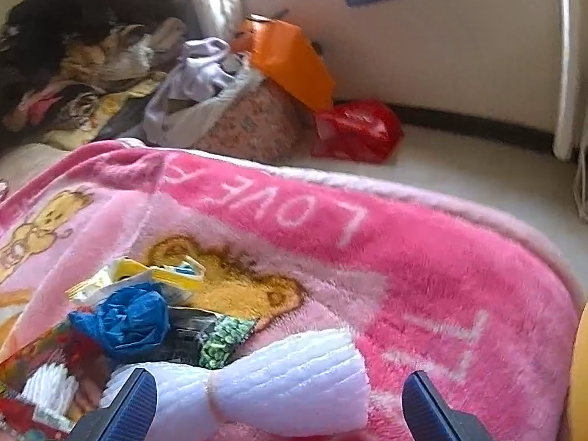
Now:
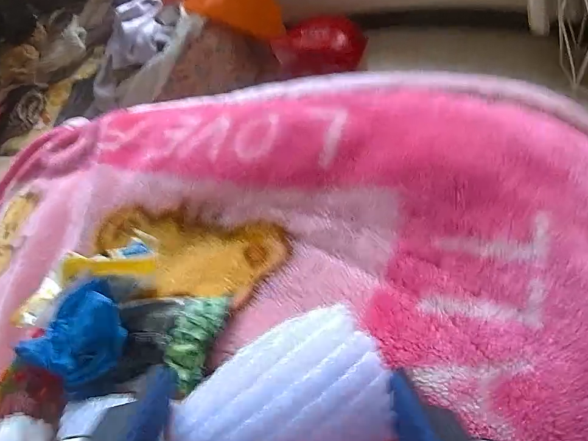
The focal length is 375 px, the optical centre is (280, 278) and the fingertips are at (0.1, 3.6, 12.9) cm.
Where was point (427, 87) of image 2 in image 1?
[433, 203]
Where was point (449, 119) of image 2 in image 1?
[439, 233]
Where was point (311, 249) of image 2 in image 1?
[318, 303]
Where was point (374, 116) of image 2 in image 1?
[386, 218]
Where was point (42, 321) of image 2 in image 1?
[91, 301]
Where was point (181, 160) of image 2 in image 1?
[231, 211]
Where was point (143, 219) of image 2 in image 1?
[192, 248]
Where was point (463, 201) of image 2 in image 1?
[430, 293]
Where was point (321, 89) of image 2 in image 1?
[351, 184]
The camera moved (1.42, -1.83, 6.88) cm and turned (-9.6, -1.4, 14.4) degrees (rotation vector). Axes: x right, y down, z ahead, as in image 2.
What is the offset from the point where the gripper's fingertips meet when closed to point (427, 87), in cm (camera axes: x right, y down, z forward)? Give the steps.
Same point in image 1: (433, 203)
Lens distortion: too large to triangulate
Estimated depth ≈ 19.8 cm
Right of the camera ≈ 9.1 cm
Down from the camera ≈ -11.9 cm
Offset = (right, down, depth) - fingertips = (9.1, -11.9, 19.8) - (0.1, 3.6, 12.9) = (9.0, -15.5, 6.9) cm
Between the fingers? no
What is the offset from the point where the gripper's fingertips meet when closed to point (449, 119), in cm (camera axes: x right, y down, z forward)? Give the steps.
Same point in image 1: (439, 233)
Lens distortion: too large to triangulate
Estimated depth ≈ 17.3 cm
Right of the camera ≈ 9.0 cm
Down from the camera ≈ -8.5 cm
Offset = (right, down, depth) - fingertips = (9.0, -8.5, 17.3) - (0.1, 3.6, 12.9) = (8.9, -12.1, 4.4) cm
Between the fingers? no
